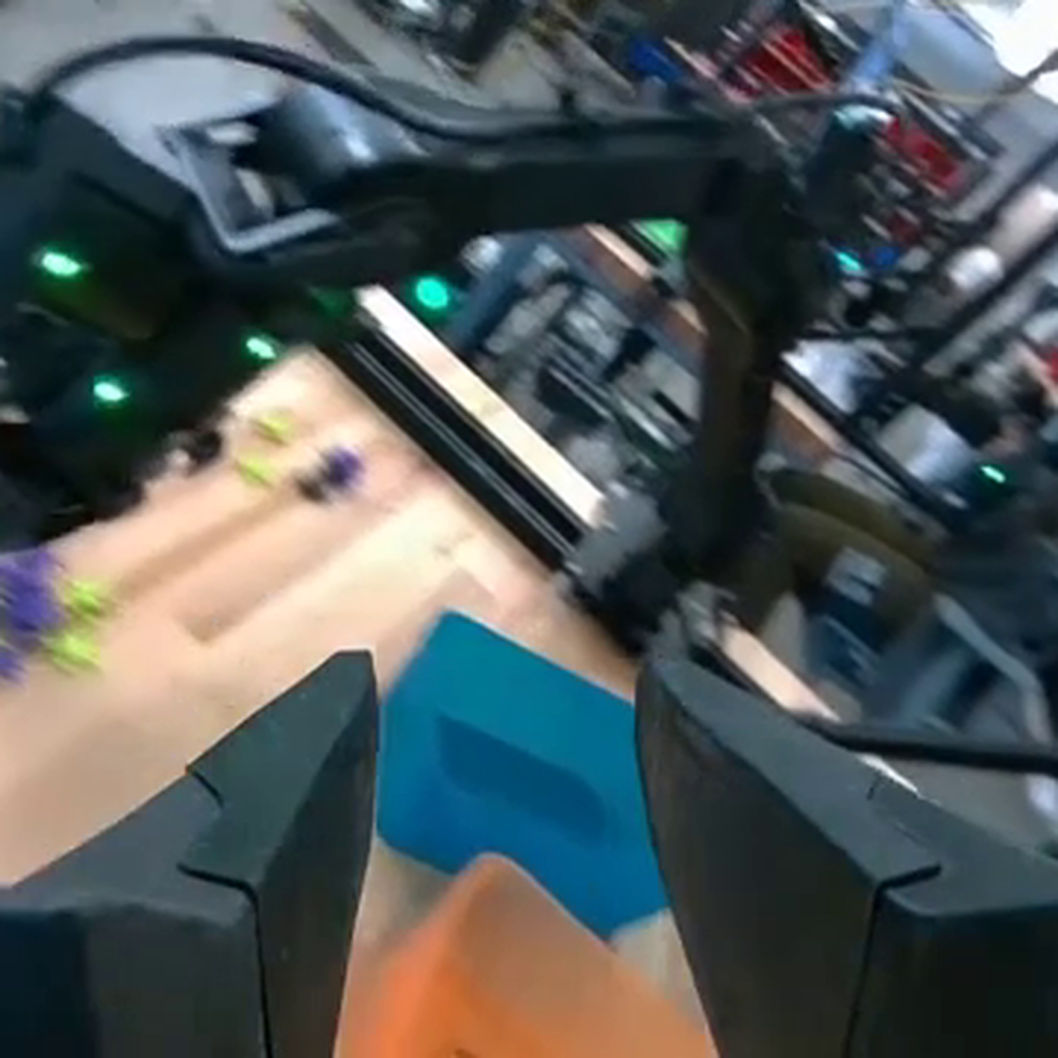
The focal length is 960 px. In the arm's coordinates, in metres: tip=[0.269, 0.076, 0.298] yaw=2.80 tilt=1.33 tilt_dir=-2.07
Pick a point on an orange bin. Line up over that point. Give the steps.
Orange bin: pixel (498, 985)
Spot straight below the gripper: below the picture
Offset right in the picture ≈ 0.221 m
Offset up in the picture ≈ 0.163 m
Picture right, in the arm's axes = (cos(yaw), sin(yaw)) = (cos(2.80), sin(2.80)) = (-0.942, 0.335)
Picture up, in the arm's axes = (-sin(yaw), cos(yaw)) = (-0.335, -0.942)
Move = offset right · picture right + offset up · picture up = 0.221 · (-0.942, 0.335) + 0.163 · (-0.335, -0.942) = (-0.263, -0.080) m
Target = tip + move = (0.269, 0.076) + (-0.263, -0.080) = (0.006, -0.004) m
Length of the move = √((-0.263)² + (-0.080)²) = 0.275 m
Lined up before moving (within 0.02 m)? 0.275 ≥ 0.02, so no
